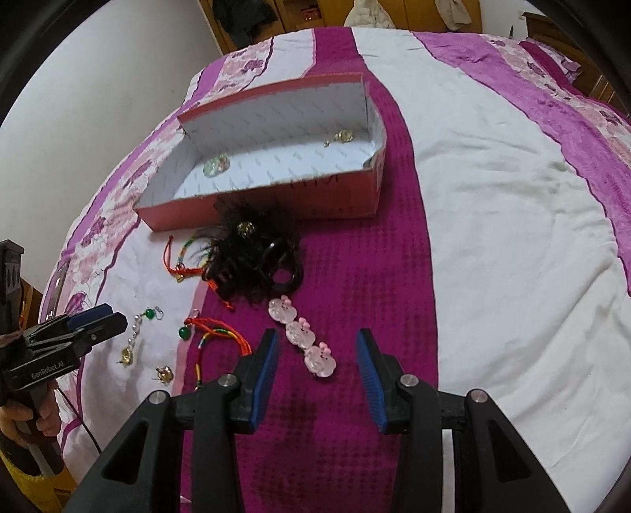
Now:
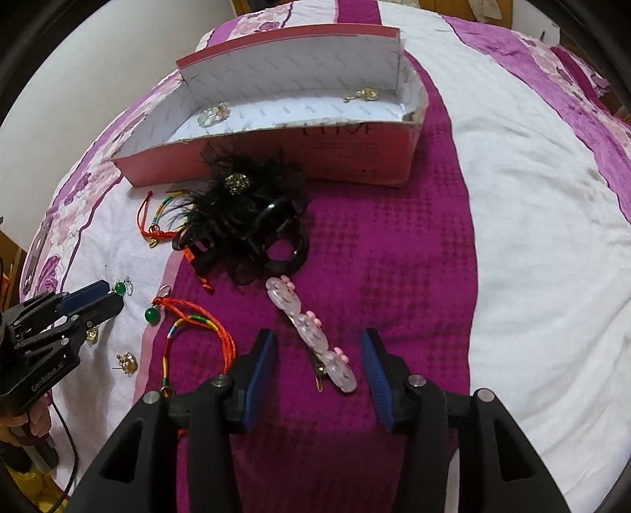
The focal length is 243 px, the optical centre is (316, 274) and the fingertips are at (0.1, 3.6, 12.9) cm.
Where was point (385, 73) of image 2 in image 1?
[356, 115]
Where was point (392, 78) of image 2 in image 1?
[363, 118]
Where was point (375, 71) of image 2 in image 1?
[348, 114]
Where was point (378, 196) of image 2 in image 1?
[353, 227]
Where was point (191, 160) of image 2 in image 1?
[205, 210]
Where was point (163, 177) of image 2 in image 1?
[181, 224]
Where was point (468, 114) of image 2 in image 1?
[430, 140]
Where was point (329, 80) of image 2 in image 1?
[310, 126]
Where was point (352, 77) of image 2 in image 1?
[329, 122]
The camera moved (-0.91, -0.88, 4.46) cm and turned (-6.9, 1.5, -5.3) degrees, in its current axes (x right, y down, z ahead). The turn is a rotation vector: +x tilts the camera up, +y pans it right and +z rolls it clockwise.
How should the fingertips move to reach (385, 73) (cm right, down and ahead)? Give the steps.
In image 1: (356, 115)
Lens distortion: too large to triangulate
Estimated depth ≈ 17.9 cm
Right of the camera ≈ 7.2 cm
Down from the camera ≈ -20.8 cm
From the fingertips = (right, down, depth) - fingertips = (7.2, -20.8, 17.9) - (0.1, 3.6, 12.9) = (7.1, -24.4, 5.0) cm
Is that point where the fingertips would close? no
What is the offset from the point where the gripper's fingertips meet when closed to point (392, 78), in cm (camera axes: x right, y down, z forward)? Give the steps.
In image 1: (363, 118)
Lens distortion: too large to triangulate
Estimated depth ≈ 18.3 cm
Right of the camera ≈ 8.0 cm
Down from the camera ≈ -20.5 cm
From the fingertips = (right, down, depth) - fingertips = (8.0, -20.5, 18.3) - (0.1, 3.6, 12.9) = (7.9, -24.1, 5.4) cm
Is that point where the fingertips would close? no
